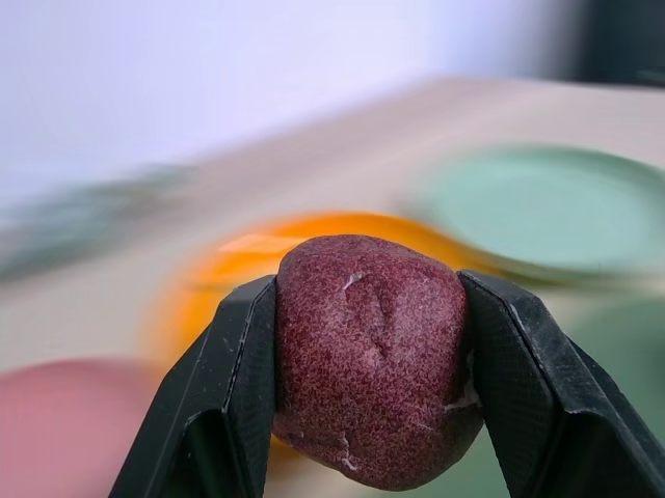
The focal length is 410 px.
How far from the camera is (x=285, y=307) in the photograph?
88 millimetres

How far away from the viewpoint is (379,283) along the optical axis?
8.8 cm

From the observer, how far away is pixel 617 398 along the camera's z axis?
61 millimetres

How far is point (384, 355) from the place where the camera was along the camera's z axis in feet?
0.26

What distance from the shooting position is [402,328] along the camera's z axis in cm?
8.2

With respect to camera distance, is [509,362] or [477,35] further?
[477,35]

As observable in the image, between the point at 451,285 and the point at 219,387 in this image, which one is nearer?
the point at 219,387

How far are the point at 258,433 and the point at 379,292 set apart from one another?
3.6 cm

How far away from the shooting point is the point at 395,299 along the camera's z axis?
8.5 cm

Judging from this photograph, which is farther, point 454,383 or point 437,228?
point 437,228

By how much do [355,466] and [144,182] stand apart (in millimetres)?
491

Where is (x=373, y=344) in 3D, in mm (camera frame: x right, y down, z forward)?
(8, 18, 80)

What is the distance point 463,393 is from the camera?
83 millimetres

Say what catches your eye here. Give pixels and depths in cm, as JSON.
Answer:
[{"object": "maroon fruit", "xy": [368, 358], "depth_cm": 7.9}]

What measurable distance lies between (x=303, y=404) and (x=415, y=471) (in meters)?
0.03

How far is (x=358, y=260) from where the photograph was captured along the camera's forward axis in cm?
9.3

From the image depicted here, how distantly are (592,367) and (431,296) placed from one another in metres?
0.03

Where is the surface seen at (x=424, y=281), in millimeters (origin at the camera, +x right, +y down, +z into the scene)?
(20, 7, 89)
